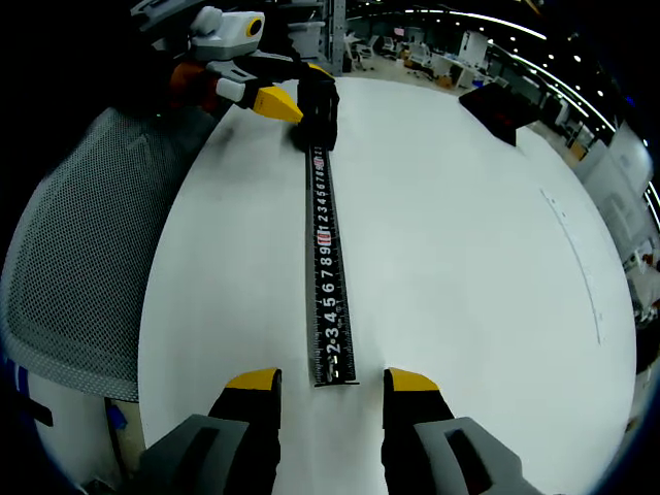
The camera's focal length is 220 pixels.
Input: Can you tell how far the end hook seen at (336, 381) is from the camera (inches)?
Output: 4.4 in
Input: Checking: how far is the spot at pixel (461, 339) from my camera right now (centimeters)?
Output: 13.8 cm
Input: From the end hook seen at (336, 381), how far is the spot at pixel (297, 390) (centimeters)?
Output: 3.0 cm
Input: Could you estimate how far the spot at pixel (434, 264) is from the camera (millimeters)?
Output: 167 mm
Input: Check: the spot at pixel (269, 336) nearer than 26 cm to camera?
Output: yes
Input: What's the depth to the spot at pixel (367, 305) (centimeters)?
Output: 14.9 cm
